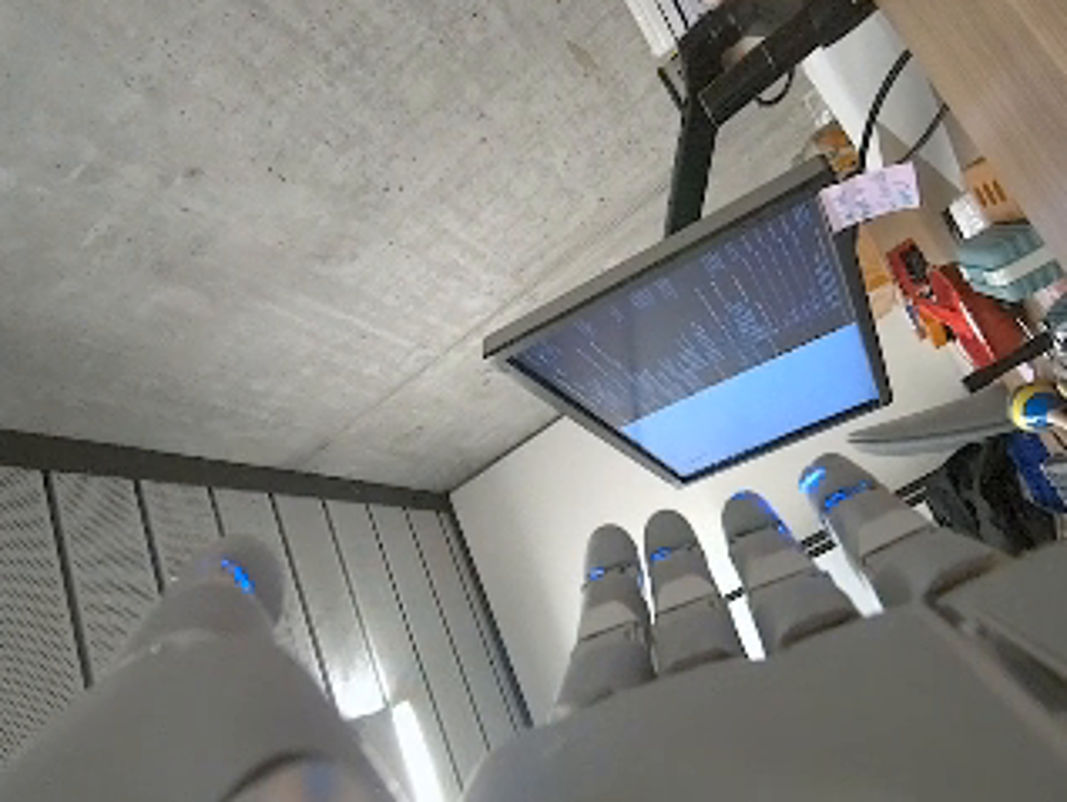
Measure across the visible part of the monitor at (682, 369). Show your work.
Actual span ≈ 36.2 cm
Edge pixels: (580, 424), (859, 276)
Span in the image = √((859 - 580)² + (424 - 276)²) = 316 px
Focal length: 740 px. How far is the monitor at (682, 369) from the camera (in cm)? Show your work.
Distance from the camera = focal length × actual span / span in the image = 740 × 36.2 / 316 = 84.8 cm
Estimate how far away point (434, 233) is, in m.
1.555
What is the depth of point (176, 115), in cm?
109.9
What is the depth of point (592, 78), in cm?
136.9
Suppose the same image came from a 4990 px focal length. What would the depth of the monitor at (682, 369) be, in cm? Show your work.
Distance from the camera = focal length × actual span / span in the image = 4990 × 36.2 / 316 = 571.6 cm
